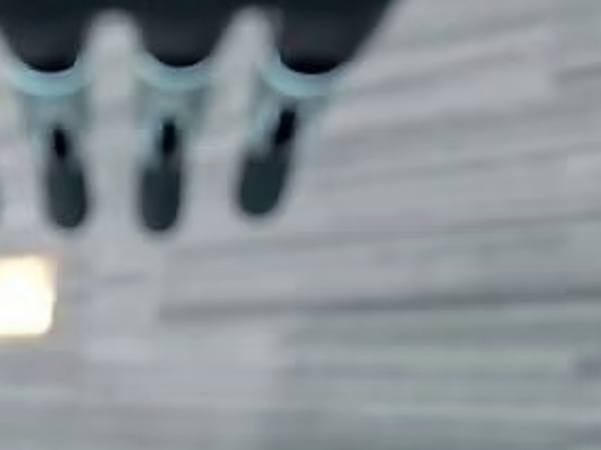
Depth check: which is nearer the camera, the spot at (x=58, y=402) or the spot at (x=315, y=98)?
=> The spot at (x=315, y=98)
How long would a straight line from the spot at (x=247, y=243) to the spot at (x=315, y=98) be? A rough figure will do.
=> 54 cm
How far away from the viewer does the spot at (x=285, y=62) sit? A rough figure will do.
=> 12 cm
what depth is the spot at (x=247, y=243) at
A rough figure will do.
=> 67 cm
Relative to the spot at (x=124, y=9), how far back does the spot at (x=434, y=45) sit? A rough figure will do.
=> 59 cm
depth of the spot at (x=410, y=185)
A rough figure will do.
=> 64 cm
